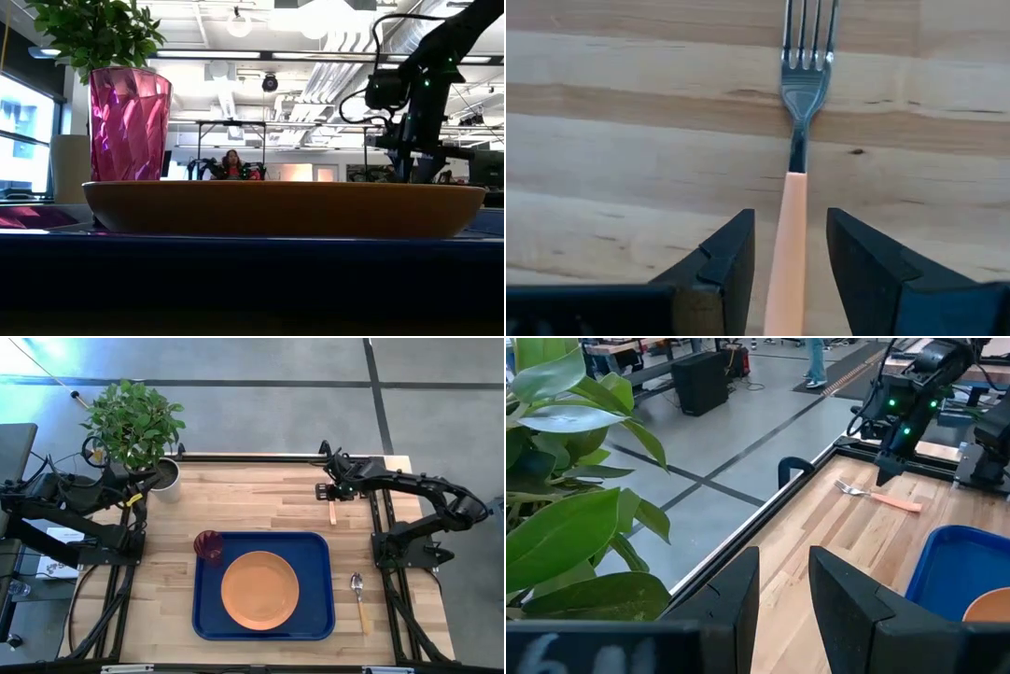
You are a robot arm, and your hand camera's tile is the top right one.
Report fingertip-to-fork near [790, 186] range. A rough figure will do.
5 cm

